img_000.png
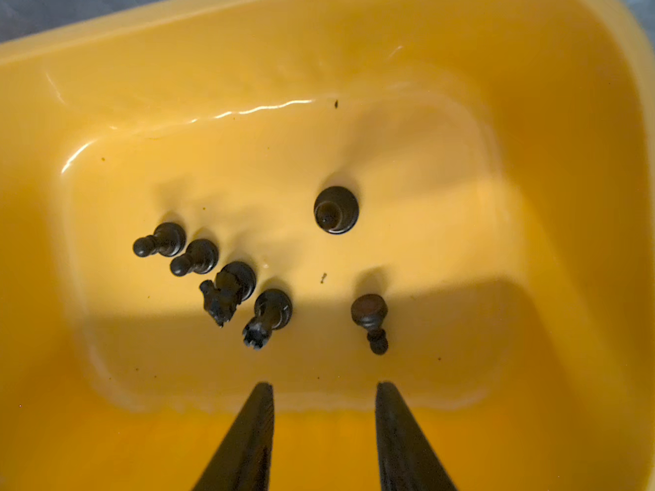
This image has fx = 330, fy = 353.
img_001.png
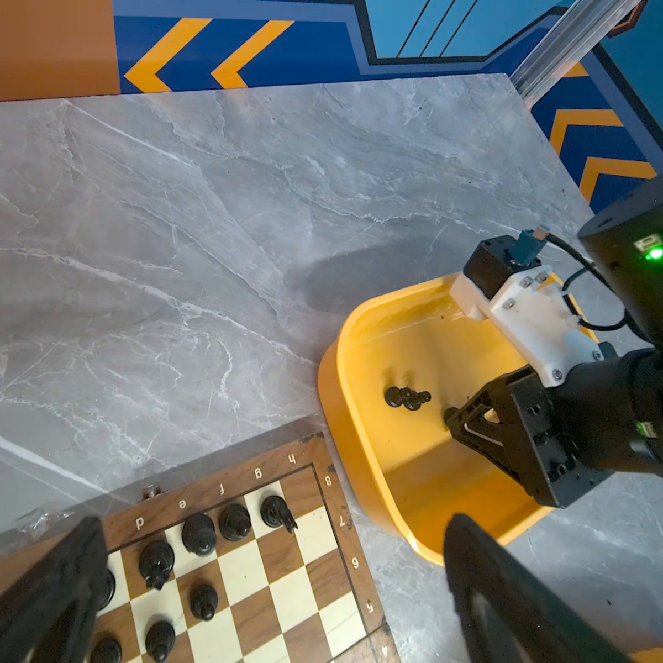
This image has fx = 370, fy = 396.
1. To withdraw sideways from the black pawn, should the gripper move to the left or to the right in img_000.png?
Right
